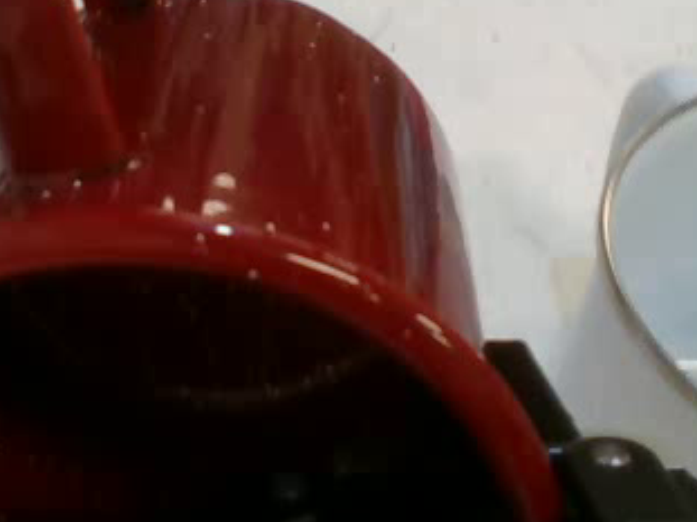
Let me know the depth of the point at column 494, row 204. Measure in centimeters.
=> 41.1 centimeters.
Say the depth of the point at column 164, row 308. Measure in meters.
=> 0.198 meters.
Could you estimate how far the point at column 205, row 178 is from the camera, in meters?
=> 0.130 meters.
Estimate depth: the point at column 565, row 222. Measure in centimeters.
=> 40.8 centimeters.
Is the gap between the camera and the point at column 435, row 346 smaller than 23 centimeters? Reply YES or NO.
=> YES.
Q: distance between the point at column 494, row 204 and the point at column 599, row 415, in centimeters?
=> 12.9 centimeters.
